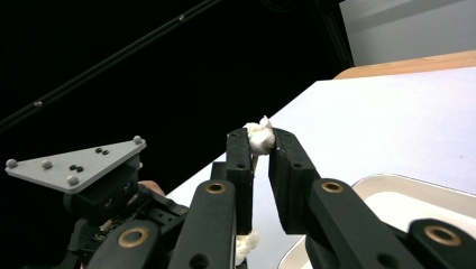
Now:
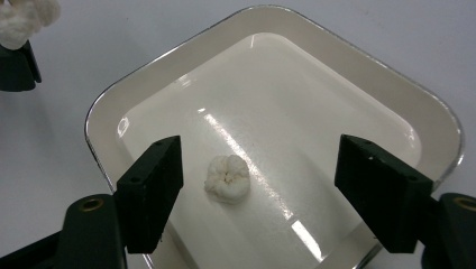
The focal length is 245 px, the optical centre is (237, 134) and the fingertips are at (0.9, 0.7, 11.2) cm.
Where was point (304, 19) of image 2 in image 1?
[407, 179]
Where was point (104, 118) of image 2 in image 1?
out of view
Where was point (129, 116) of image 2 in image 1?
out of view
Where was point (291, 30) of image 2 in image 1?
[399, 187]
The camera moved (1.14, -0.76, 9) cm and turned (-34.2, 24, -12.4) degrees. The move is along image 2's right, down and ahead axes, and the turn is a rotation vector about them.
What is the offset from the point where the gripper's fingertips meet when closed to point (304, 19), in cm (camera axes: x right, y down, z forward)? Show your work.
Same point in image 1: (407, 179)
Lens distortion: small, but the parallax is too slight for a reliable depth
Depth by eye: about 15.6 cm
Right of the camera = (x - centre x) * depth / focal length = (304 - 237) * 15.6 / 245 = 4.3 cm
Down from the camera = (y - centre y) * depth / focal length = (19 - 134) * 15.6 / 245 = -7.3 cm
From the fingertips = (right, down, depth) - fingertips = (4.3, -7.3, 15.6) - (0.9, 0.7, 11.2) = (3.4, -8.0, 4.4) cm
Is that point where the fingertips would close? no
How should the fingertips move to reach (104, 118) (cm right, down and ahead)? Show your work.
Same point in image 1: out of view, so can't triangulate
Depth by eye: about 14.3 cm
Right of the camera = (x - centre x) * depth / focal length = (104 - 237) * 14.3 / 245 = -7.8 cm
Down from the camera = (y - centre y) * depth / focal length = (118 - 134) * 14.3 / 245 = -0.9 cm
From the fingertips = (right, down, depth) - fingertips = (-7.8, -0.9, 14.3) - (0.9, 0.7, 11.2) = (-8.7, -1.6, 3.1) cm
Is that point where the fingertips would close? no
